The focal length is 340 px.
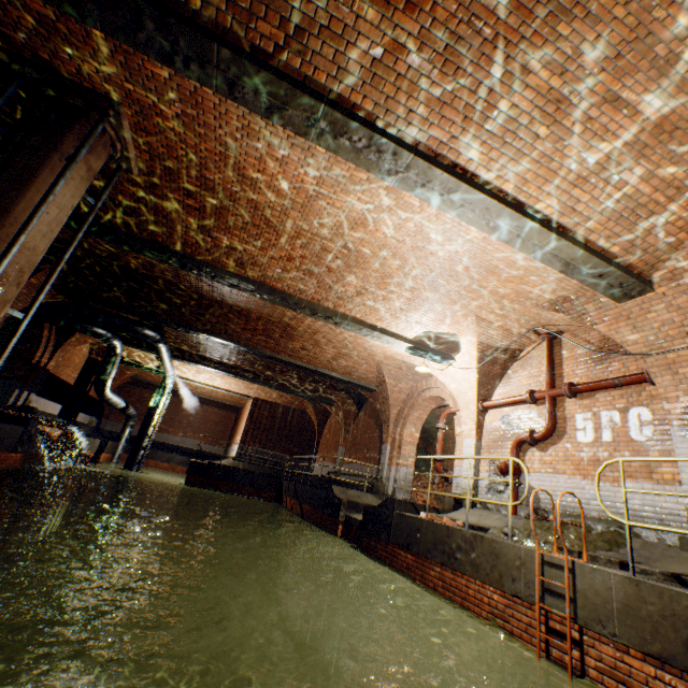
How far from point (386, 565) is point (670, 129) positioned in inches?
359

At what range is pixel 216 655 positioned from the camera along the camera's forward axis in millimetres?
10586

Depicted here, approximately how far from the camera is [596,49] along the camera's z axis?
347 cm

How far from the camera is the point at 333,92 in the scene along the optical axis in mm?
4074

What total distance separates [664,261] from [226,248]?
8.12 metres

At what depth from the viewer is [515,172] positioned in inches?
181

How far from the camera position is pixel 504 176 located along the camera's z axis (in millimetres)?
4656

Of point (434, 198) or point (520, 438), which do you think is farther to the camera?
point (520, 438)

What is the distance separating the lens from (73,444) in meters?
14.5

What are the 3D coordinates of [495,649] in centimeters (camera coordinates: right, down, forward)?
(224, 454, 511)

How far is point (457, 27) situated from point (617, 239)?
3.84m

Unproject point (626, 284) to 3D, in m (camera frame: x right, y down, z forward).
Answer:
(4.75, -1.00, 5.79)

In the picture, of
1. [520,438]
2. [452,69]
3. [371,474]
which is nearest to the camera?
[452,69]

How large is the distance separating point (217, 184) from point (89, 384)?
2009 cm

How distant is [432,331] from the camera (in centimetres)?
937

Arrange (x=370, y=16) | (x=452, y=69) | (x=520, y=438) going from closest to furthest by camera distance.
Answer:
(x=370, y=16)
(x=452, y=69)
(x=520, y=438)

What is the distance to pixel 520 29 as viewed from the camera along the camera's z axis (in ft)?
11.2

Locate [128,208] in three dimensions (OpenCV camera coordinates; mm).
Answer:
(-4462, -2815, 7121)

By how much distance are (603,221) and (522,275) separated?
1656mm

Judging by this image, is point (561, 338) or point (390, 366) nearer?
point (561, 338)

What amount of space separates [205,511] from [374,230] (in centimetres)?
1714

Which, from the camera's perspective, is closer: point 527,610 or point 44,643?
point 527,610

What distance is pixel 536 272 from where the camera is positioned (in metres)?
6.32
